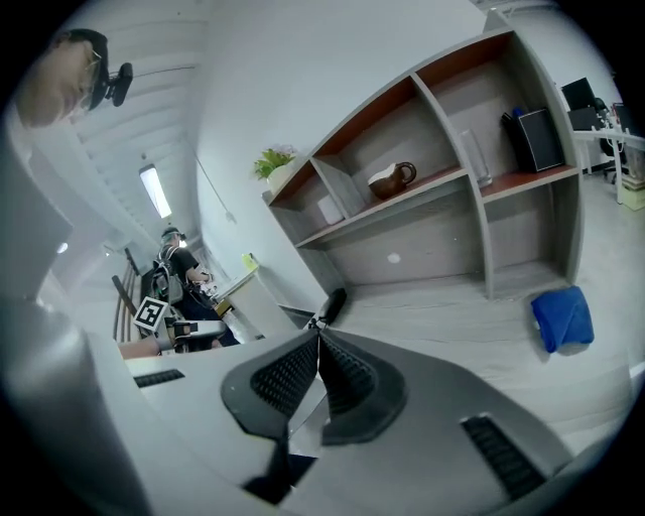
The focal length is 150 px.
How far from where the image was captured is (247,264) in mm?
1471

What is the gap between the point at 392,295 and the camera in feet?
1.79

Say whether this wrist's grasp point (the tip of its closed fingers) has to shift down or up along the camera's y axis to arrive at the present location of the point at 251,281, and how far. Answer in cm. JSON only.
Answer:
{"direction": "down", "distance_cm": 15.6}

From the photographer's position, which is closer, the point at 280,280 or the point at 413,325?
the point at 413,325

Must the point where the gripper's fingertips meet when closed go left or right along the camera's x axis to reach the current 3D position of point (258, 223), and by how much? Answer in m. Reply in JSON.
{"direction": "left", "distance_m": 0.508}

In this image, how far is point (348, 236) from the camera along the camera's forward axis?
0.63 m

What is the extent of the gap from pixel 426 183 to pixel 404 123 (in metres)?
0.20

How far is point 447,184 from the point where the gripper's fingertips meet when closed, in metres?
0.44

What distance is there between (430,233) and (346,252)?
0.36 m

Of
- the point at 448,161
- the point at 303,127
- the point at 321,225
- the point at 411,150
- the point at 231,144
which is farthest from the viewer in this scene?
the point at 231,144

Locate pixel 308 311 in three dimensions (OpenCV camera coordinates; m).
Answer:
(-0.145, 0.575, 1.530)

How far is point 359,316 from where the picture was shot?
0.55m

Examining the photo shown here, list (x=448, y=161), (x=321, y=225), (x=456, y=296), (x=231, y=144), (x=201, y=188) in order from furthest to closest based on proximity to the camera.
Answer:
(x=201, y=188), (x=231, y=144), (x=321, y=225), (x=456, y=296), (x=448, y=161)

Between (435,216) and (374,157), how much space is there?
0.827 ft

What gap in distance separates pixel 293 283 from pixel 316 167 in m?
1.11

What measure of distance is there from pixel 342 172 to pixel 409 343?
53.4 cm

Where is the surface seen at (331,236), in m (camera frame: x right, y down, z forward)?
(0.036, -0.090, 0.670)

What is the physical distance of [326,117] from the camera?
0.41 meters

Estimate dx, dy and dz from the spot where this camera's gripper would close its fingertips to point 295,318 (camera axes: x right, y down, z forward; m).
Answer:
(-0.311, 0.680, 1.598)

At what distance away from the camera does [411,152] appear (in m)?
0.33

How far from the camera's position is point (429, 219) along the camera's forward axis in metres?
0.40

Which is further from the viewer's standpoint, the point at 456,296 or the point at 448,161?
the point at 456,296

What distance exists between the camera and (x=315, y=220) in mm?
681

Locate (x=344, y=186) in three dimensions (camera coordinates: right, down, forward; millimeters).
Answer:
(64, -212, 436)

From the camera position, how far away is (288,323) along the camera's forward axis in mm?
1385

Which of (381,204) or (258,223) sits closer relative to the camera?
(381,204)

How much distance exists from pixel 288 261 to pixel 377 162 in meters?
0.94
